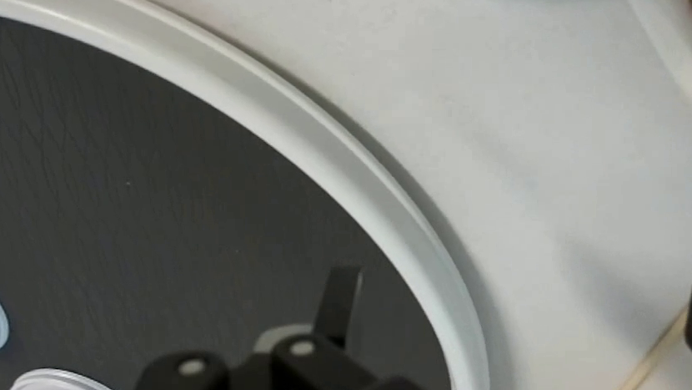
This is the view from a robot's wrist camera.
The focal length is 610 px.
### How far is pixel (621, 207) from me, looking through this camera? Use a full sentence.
Measured from the camera, pixel (621, 207) is 10.1 in away.

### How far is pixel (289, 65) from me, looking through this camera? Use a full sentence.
Measured from the camera, pixel (289, 65) is 10.3 in away.

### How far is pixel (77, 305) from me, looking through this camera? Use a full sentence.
Measured from the camera, pixel (77, 305) is 13.8 in away.

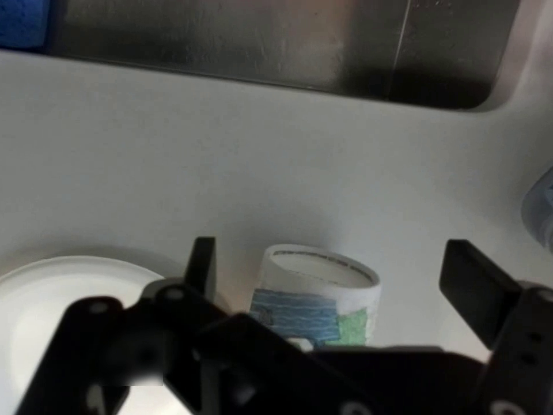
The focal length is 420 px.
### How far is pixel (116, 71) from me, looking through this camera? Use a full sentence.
Measured from the camera, pixel (116, 71) is 7.9 in away.

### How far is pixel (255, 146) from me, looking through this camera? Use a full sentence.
Measured from the camera, pixel (255, 146) is 8.8 in away.

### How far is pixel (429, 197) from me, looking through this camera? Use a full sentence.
Measured from the camera, pixel (429, 197) is 9.8 in away.

